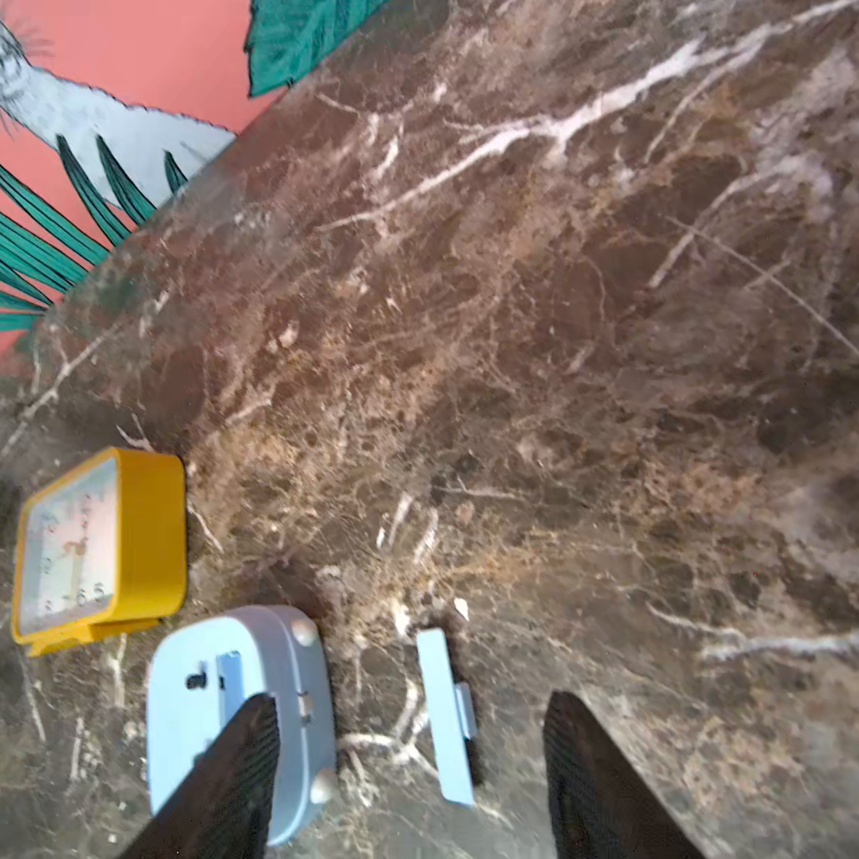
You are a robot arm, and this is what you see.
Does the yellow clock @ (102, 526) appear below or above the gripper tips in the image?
The yellow clock @ (102, 526) appears above the gripper tips in the image.
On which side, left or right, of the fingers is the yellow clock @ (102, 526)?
Pretty sure it's left.
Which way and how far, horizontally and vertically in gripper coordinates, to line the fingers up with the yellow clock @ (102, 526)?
The gripper should go 20.3 centimeters left and 10.4 centimeters down.
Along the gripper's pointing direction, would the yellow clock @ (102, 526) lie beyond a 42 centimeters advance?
No.
